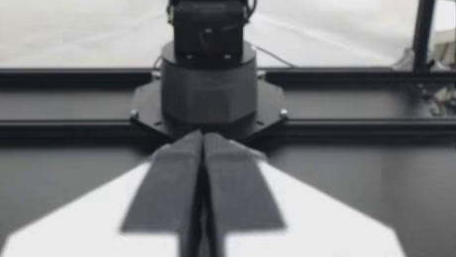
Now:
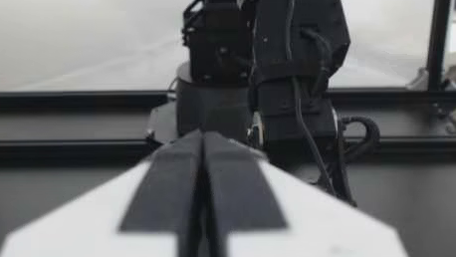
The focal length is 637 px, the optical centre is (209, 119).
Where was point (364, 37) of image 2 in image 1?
[353, 16]
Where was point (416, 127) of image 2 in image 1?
[400, 108]
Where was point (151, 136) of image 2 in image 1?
[136, 117]
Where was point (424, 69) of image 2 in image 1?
[410, 49]
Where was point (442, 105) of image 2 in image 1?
[427, 86]
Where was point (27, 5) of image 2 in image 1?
out of view
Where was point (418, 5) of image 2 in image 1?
out of view
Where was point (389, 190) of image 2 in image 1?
[373, 174]
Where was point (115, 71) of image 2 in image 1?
[99, 47]
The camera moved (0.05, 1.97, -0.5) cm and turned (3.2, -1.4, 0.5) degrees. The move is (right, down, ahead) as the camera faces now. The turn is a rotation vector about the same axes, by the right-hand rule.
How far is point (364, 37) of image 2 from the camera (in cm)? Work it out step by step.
Match in image 1: (353, 16)
Lens distortion: small
With the camera's turn undone = (353, 16) rotated by (-3.2, 1.4, -0.5) degrees = (368, 50)
Shift in y = 50 − 37 = 13 px
Pixels from centre = 50 − 119 = -69 px
Depth = (focal length × move down − pixels from centre × move ahead) ÷ shift = (637 × 1.97 − (-69) × (-0.5)) ÷ 13 = (1254.89 − 34.5) ÷ 13 = 1220.39 ÷ 13 = 93.9 cm
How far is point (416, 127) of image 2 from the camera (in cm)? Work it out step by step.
Match in image 1: (400, 108)
Lens distortion: small
With the camera's turn undone = (400, 108) rotated by (-3.2, 1.4, -0.5) degrees = (417, 142)
Shift in y = 142 − 127 = 15 px
Pixels from centre = 142 − 119 = 23 px
Depth = (focal length × move down − pixels from centre × move ahead) ÷ shift = (637 × 1.97 − 23 × (-0.5)) ÷ 15 = (1254.89 − (-11.5)) ÷ 15 = 1266.39 ÷ 15 = 84.4 cm
